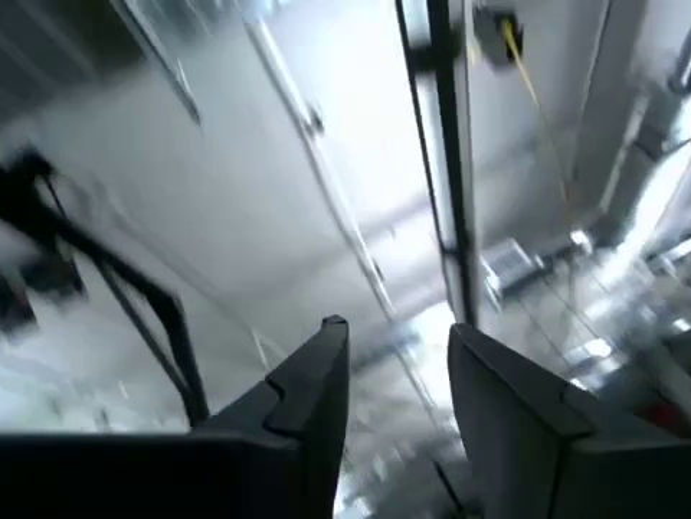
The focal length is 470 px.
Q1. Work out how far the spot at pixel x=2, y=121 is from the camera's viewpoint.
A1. roughly 1539 mm

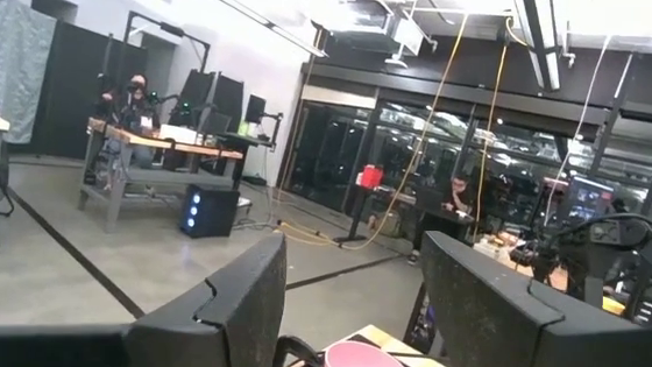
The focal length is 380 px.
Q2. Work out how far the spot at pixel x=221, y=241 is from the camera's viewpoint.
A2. roughly 3750 mm

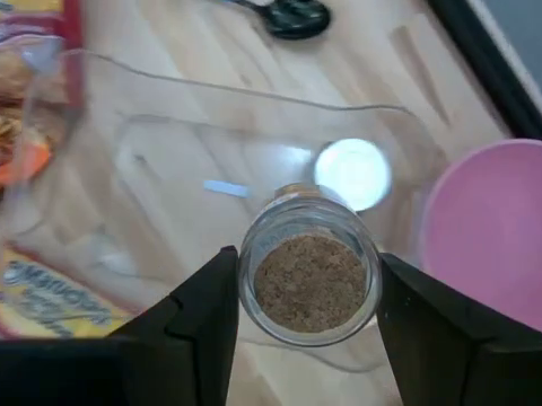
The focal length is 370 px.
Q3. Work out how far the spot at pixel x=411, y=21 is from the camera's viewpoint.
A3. roughly 341 mm

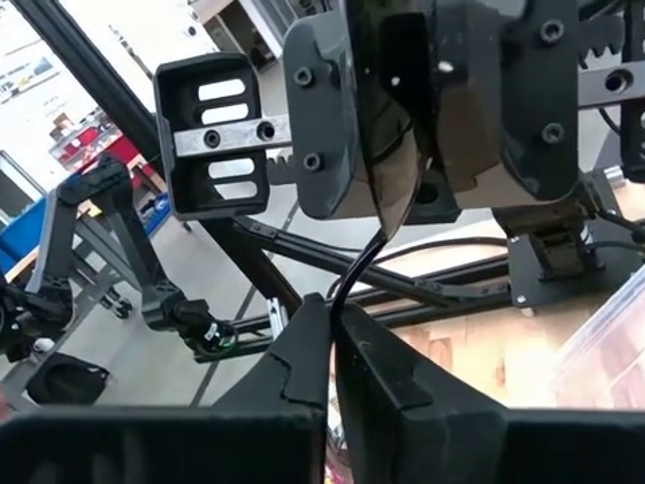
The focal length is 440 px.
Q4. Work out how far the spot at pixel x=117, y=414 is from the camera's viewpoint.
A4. roughly 33 mm

